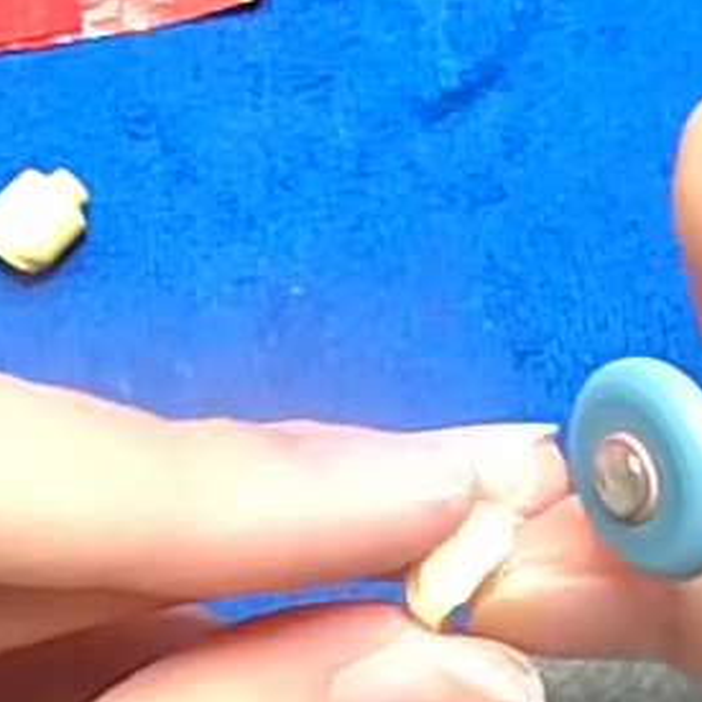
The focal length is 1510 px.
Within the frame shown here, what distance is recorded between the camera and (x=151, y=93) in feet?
0.66

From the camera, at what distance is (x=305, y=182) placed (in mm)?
197

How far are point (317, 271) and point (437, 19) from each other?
3.9 centimetres

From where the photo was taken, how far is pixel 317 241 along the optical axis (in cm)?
19.6

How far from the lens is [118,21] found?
0.659ft

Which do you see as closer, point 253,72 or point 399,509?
point 399,509

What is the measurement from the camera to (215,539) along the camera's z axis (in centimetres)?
10.7

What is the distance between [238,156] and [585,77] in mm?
47

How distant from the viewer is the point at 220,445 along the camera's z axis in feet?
0.36

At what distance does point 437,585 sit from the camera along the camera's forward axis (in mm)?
114

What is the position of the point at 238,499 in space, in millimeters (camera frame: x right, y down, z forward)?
(-8, 11, 108)

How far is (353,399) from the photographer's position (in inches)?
7.55

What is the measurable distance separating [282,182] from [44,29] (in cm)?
3.9

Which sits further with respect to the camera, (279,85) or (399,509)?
(279,85)

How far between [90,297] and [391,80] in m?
0.05

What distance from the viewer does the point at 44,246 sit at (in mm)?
187

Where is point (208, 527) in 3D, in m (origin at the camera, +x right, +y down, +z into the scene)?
(-0.010, 0.012, 0.107)

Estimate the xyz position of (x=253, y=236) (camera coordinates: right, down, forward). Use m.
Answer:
(-0.013, -0.015, 0.196)

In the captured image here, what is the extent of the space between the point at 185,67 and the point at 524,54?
0.04 m

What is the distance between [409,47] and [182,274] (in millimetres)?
43
